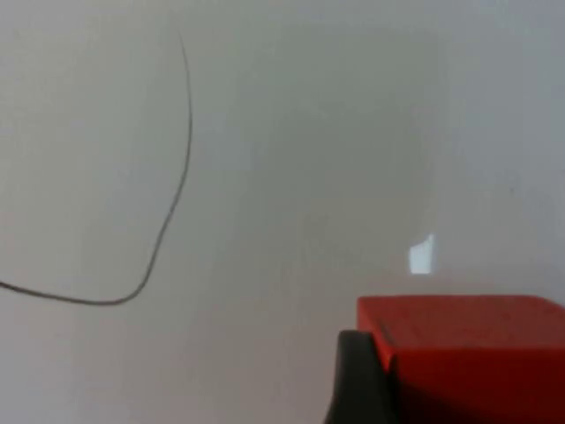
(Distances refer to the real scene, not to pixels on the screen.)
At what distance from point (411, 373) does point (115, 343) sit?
4.61 inches

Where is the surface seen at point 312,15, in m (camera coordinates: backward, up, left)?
(-0.183, 0.072, -0.011)

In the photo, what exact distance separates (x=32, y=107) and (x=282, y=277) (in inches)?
4.15

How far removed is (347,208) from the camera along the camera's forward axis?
7.17 inches

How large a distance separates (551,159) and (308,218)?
82 mm

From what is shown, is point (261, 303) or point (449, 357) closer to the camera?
point (449, 357)

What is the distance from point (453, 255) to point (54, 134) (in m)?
0.143

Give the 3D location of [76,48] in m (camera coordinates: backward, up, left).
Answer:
(-0.188, 0.062, 0.071)

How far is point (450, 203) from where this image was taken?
180 millimetres

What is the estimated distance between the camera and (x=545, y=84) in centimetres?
17.8

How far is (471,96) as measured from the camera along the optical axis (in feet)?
0.590

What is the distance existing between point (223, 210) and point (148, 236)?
28 mm

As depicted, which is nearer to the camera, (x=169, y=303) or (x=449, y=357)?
(x=449, y=357)

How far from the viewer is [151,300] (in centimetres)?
18.7

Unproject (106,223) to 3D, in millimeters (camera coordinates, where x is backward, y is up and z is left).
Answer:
(-187, 1, 61)

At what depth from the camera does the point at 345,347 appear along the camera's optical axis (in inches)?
4.21

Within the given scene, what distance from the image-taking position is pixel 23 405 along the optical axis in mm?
189

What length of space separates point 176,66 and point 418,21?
0.083m

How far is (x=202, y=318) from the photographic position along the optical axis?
185 millimetres

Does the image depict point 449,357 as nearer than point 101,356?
Yes

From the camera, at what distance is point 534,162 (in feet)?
0.586
